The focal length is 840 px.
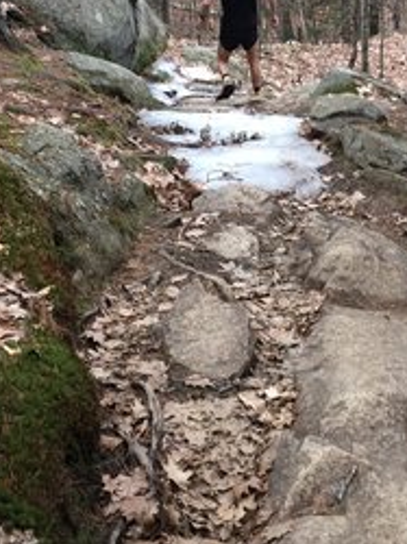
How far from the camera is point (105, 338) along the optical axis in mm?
4773

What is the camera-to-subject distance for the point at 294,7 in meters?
21.6

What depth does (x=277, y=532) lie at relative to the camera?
11.6 feet

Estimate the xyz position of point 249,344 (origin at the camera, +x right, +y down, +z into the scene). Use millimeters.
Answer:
(258, 390, 4755)

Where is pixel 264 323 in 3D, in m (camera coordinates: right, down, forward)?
(0.36, 0.29, 5.04)

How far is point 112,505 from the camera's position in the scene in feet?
12.0

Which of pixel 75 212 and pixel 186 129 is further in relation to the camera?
pixel 186 129

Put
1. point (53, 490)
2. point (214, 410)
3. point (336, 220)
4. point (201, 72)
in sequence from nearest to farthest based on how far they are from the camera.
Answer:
point (53, 490)
point (214, 410)
point (336, 220)
point (201, 72)

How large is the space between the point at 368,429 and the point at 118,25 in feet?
25.7

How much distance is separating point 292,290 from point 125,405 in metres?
1.56

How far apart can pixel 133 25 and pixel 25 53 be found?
131 inches

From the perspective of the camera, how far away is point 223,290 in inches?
206

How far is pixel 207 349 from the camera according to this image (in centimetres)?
470

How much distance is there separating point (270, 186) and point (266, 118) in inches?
75.4

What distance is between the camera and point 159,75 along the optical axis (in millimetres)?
11802

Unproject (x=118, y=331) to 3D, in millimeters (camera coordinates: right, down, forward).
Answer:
(-461, 315, 4853)

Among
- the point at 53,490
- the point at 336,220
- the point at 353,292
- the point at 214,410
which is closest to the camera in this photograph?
the point at 53,490

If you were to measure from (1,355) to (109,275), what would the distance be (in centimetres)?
171

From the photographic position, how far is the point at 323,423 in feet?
13.3

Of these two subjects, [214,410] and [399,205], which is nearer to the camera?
[214,410]

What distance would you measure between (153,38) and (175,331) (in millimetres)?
8100

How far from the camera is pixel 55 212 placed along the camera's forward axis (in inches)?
206

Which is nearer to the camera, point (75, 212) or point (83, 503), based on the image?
point (83, 503)
